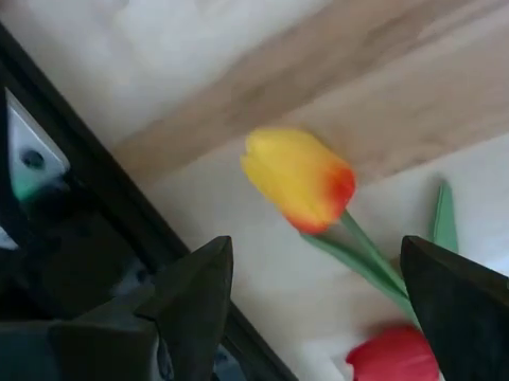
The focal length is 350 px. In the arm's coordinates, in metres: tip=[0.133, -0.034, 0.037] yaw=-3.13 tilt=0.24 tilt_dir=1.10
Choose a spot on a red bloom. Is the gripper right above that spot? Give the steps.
Red bloom: at (393, 355)
Where the gripper would land: (319, 214)
Gap right in the picture ≈ 0.044 m
Gap up in the picture ≈ -0.097 m
Picture right, in the arm's axes = (cos(yaw), sin(yaw)) = (cos(-3.13), sin(-3.13)) = (-1.000, -0.012)
Picture up, in the arm's axes = (-sin(yaw), cos(yaw)) = (0.012, -1.000)
Move = gap right × picture right + gap up × picture up = 0.044 × (-1.000, -0.012) + (-0.097) × (0.012, -1.000) = (-0.045, 0.096) m
New position = tip + move = (0.133, -0.034) + (-0.045, 0.096) = (0.088, 0.062) m
Length of the move = √((-0.045)² + 0.096²) = 0.106 m
Lined up (within 0.02 m)? 0.106 ≥ 0.02, so no
